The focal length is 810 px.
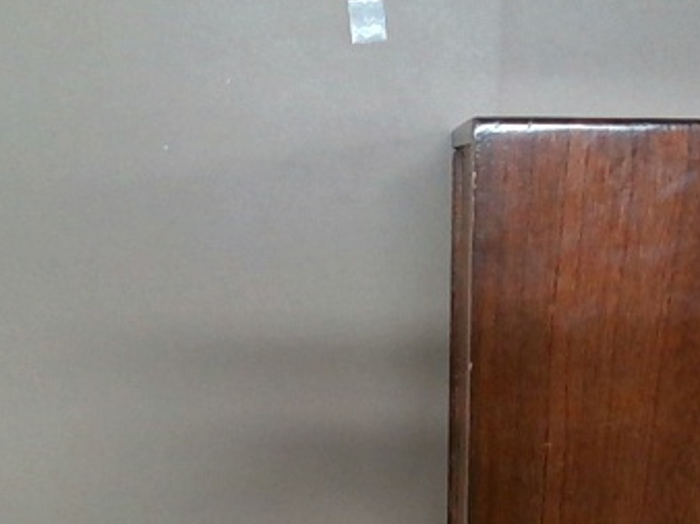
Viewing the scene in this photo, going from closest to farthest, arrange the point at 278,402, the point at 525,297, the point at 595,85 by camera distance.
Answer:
the point at 525,297
the point at 595,85
the point at 278,402

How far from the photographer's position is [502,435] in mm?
374

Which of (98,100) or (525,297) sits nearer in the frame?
(525,297)

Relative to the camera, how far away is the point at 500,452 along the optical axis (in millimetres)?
375

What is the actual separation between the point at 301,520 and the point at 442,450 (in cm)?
12.1

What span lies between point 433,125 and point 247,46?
141 mm

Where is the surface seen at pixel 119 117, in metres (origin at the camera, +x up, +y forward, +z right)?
(0.102, 0.579, -0.162)

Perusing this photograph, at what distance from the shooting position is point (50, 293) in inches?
23.59

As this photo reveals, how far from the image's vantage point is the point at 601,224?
360 millimetres

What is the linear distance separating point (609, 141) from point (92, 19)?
1.258 ft

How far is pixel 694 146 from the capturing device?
13.89 inches

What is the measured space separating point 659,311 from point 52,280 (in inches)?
16.92

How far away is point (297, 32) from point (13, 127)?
0.701ft

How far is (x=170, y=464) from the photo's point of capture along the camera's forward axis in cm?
60.9

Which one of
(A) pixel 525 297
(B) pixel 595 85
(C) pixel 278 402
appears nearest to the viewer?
(A) pixel 525 297

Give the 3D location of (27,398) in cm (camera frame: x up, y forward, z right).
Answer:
(-10.3, 61.1, -24.0)

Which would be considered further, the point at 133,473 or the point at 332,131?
the point at 133,473

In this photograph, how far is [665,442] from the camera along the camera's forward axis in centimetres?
36.9

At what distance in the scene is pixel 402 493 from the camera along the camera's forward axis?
1.968 ft

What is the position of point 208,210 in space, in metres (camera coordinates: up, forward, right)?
(0.037, 0.583, -0.101)

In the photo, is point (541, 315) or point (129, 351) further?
point (129, 351)

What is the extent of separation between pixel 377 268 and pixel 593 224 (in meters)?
0.24

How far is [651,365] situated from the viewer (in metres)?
0.37
